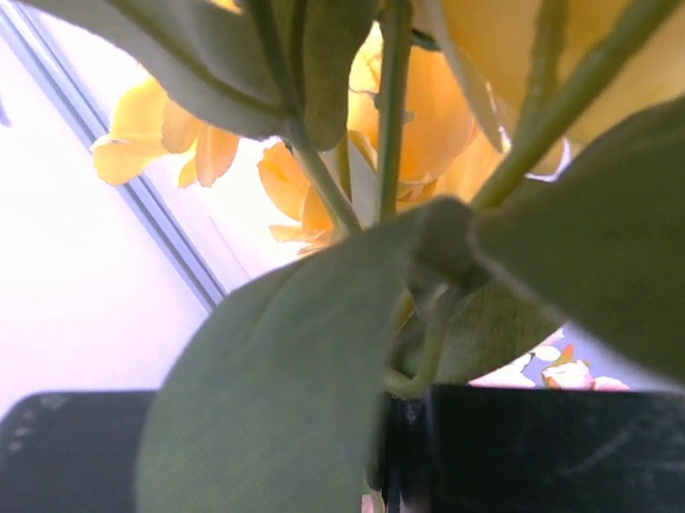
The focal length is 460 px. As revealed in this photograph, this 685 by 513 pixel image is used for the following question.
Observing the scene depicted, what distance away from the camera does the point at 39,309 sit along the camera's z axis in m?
0.550

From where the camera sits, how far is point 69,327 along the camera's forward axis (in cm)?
56.8

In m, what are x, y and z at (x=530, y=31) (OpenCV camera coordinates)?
(0.031, -0.038, 0.074)

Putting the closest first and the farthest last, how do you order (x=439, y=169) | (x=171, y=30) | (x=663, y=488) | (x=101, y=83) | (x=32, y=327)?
(x=663, y=488)
(x=171, y=30)
(x=439, y=169)
(x=32, y=327)
(x=101, y=83)

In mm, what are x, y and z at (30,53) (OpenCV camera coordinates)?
(-369, -241, 579)

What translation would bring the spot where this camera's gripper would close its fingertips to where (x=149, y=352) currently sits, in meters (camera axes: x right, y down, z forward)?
(-0.265, 0.109, 0.487)

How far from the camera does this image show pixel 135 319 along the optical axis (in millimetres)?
633

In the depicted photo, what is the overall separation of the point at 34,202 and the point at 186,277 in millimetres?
207

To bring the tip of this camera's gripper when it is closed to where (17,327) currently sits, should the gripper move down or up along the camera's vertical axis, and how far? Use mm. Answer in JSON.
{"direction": "down", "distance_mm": 59}

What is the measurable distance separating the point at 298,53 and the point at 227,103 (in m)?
0.015

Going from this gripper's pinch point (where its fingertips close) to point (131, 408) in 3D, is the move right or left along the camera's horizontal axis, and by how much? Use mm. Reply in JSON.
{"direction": "left", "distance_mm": 25}

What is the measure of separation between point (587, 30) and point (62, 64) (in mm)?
677

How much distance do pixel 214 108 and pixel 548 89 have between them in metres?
0.059

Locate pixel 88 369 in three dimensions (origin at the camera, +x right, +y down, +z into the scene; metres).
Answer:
(-0.301, 0.134, 0.572)

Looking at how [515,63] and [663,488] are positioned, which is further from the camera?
[515,63]

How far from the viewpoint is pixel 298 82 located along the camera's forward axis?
8.6 centimetres

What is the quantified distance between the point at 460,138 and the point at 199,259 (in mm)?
635

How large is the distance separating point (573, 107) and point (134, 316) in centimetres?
64.7

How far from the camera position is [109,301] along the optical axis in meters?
0.612

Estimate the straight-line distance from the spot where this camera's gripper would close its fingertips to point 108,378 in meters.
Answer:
0.548

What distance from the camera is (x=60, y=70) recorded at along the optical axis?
1.929ft

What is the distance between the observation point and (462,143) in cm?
11.4

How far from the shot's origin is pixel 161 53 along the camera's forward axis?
7.7cm

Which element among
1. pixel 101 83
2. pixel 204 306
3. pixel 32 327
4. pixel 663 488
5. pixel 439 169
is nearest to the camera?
pixel 663 488

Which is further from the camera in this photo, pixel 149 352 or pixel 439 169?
pixel 149 352

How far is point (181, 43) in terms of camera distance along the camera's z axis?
0.077 m

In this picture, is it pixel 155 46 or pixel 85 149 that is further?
pixel 85 149
